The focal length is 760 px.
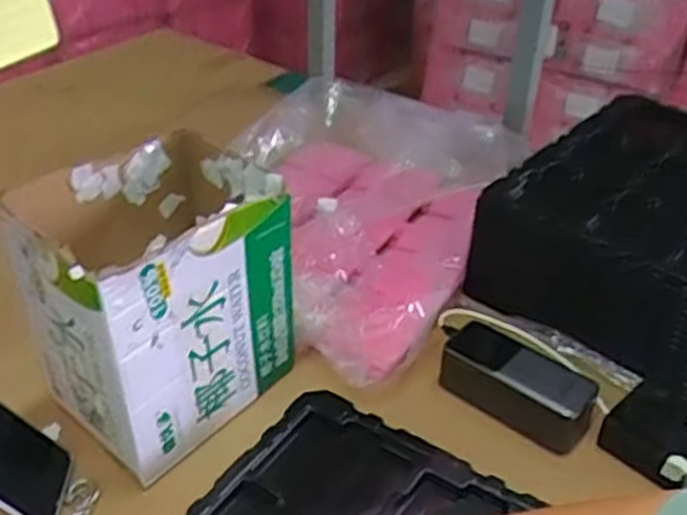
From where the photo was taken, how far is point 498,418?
0.672 m

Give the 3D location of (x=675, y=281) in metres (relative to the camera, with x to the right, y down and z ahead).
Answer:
(0.282, 0.021, 0.645)

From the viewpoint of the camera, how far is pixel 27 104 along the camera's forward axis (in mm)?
1151

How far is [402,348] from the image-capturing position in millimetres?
677

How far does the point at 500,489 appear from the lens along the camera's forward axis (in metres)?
0.553

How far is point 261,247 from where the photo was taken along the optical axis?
0.610 m

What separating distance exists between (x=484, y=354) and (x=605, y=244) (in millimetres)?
148

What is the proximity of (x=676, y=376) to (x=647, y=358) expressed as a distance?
0.038 m

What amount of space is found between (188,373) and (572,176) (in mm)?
458

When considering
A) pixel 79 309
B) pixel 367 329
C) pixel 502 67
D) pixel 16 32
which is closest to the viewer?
pixel 16 32

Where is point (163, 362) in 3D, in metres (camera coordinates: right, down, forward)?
(-0.134, 0.078, 0.563)

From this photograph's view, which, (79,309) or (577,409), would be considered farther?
(577,409)

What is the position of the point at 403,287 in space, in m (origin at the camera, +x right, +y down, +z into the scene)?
(0.059, 0.030, 0.750)

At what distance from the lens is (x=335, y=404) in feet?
2.002

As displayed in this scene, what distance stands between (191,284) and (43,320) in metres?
0.124

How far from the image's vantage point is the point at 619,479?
2.069ft

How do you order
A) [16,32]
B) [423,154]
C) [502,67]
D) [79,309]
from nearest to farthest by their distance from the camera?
[16,32]
[79,309]
[423,154]
[502,67]

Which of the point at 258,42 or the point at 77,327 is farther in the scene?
the point at 258,42

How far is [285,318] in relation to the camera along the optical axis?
67.4 cm

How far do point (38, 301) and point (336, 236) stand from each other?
24.9 cm

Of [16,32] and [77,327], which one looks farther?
[77,327]

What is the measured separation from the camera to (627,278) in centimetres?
70.1

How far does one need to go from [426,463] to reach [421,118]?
51.1cm
